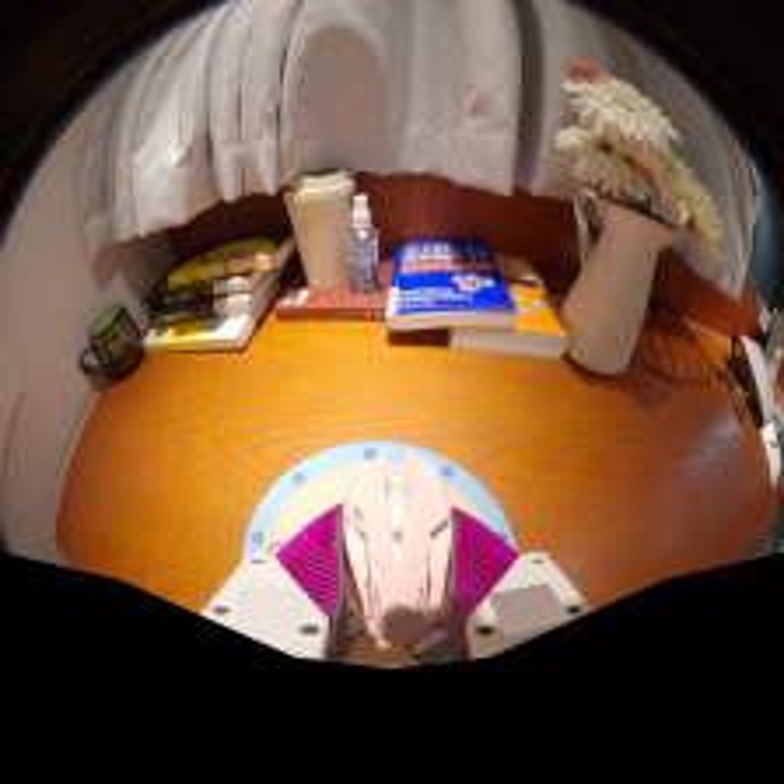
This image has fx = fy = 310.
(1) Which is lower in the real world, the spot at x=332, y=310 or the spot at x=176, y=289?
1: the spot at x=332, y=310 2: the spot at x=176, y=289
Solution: 1: the spot at x=332, y=310
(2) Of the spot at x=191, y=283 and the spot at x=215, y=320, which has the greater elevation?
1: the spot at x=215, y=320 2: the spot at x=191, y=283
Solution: 2: the spot at x=191, y=283
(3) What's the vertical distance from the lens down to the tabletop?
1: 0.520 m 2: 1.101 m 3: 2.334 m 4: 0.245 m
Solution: 4: 0.245 m
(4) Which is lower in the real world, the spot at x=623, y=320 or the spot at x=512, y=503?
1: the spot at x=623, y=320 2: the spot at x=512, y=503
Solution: 2: the spot at x=512, y=503
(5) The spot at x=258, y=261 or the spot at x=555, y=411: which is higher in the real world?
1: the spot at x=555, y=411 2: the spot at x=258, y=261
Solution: 2: the spot at x=258, y=261
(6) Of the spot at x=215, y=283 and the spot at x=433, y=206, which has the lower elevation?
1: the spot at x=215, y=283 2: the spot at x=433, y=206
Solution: 1: the spot at x=215, y=283
